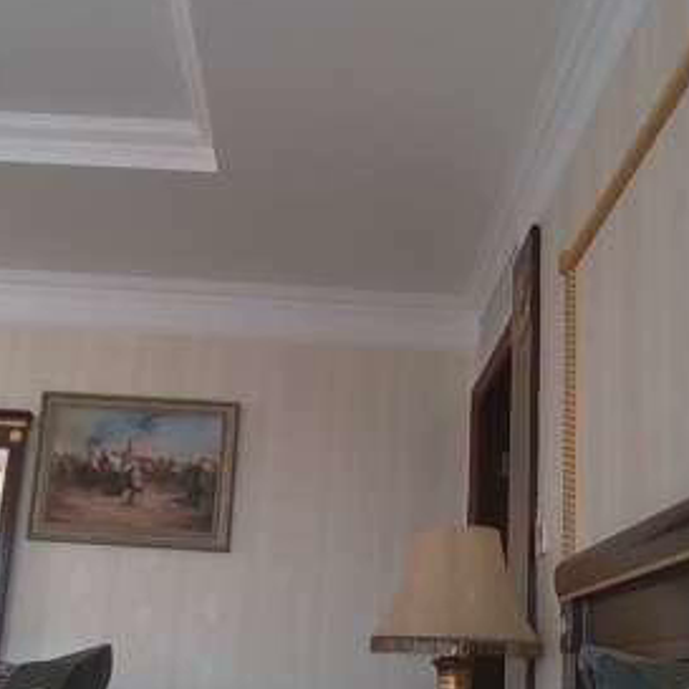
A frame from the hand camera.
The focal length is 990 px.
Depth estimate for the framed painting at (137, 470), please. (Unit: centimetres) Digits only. 391.3
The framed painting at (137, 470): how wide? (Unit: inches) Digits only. 30.4
